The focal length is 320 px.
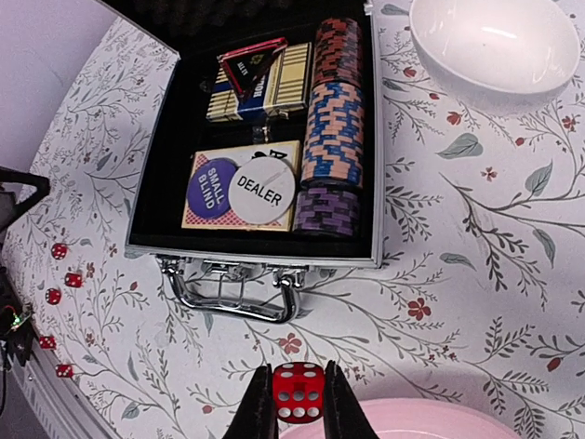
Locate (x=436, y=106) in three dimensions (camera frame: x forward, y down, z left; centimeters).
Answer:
(21.0, -8.4, -10.8)

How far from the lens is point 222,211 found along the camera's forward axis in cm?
21.6

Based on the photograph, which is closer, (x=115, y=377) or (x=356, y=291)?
(x=356, y=291)

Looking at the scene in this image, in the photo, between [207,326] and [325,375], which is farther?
[207,326]

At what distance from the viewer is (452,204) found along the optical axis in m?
0.190

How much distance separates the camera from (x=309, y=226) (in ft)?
0.573

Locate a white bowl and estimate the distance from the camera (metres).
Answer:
(495, 37), 0.182 metres

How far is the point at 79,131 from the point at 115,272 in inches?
10.49

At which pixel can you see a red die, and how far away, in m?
[298, 392], 0.077 m

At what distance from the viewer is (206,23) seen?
0.255 meters

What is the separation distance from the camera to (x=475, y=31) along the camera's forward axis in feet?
0.610

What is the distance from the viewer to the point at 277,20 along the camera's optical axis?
0.776 ft

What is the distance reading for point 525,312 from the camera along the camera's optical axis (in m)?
0.154

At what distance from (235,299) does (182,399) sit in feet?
0.329

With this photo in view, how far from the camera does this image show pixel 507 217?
17.3 cm

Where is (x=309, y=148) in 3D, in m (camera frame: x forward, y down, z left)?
(0.191, -0.043, -0.010)

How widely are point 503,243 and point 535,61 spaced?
5.30 inches

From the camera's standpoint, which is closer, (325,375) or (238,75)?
(325,375)

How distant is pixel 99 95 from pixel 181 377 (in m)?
0.421
